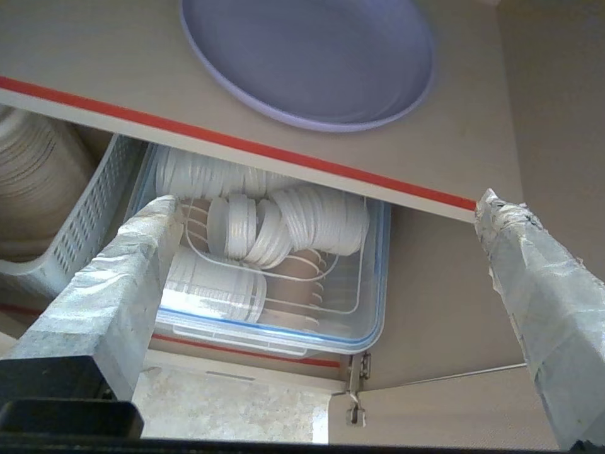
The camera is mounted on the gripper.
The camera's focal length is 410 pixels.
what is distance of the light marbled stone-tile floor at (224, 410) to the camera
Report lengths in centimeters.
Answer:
It's 66.0 cm away.
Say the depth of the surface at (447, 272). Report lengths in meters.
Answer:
The camera is 0.402 m from the surface at (447, 272).
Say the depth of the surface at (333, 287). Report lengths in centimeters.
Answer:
Somewhere near 49.5 cm.
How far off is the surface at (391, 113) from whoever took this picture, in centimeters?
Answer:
The depth is 30.7 cm.
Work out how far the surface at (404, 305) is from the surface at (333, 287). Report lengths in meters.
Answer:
~0.086 m
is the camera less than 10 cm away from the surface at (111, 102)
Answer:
no
